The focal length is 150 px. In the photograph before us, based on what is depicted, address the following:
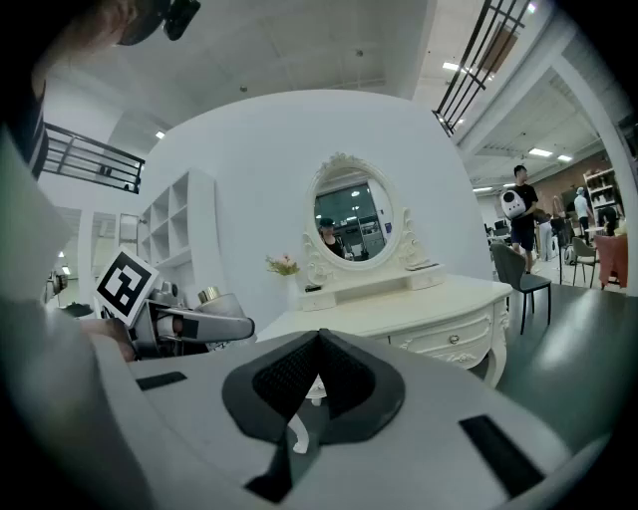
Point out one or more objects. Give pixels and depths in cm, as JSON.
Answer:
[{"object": "bottle", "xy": [211, 298], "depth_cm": 16.1}, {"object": "dressing table", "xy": [399, 310], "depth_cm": 48.3}]

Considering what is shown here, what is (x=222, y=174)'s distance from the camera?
3.411 feet

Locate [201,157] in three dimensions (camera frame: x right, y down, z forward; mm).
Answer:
(-1153, -959, 1098)

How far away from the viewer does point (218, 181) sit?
1048 millimetres

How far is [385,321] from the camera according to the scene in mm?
434

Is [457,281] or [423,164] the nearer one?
[457,281]

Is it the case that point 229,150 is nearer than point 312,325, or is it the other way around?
point 312,325

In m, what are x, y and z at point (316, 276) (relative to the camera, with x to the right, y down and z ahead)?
(-0.017, 0.116, 0.829)

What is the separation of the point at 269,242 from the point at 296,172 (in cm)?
48.3

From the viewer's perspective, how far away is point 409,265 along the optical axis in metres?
0.734

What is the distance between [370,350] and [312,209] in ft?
2.762

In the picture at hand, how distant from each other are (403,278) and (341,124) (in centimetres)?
104.8

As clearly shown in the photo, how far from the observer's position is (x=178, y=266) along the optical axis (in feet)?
3.483

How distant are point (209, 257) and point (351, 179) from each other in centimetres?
109.2

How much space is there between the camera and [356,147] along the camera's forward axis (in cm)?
81.4

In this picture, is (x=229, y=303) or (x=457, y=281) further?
(x=457, y=281)

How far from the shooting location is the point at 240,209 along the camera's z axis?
990mm

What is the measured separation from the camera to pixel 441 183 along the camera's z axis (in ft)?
2.385
